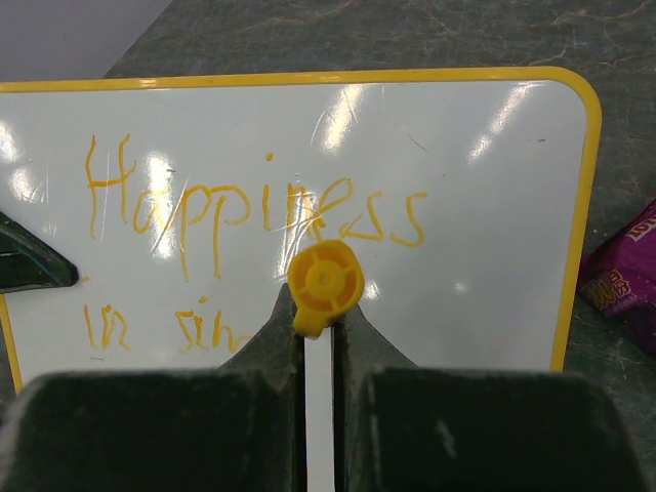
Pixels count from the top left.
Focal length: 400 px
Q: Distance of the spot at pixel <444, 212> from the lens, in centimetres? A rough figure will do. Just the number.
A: 20
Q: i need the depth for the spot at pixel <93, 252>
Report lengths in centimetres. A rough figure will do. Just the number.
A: 25
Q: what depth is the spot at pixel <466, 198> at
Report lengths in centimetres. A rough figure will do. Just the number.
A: 20
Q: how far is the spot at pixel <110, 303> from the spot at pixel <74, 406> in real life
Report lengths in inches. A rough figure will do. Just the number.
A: 10
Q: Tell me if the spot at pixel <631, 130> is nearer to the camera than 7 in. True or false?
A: false
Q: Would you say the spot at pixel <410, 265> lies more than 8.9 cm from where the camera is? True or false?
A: true
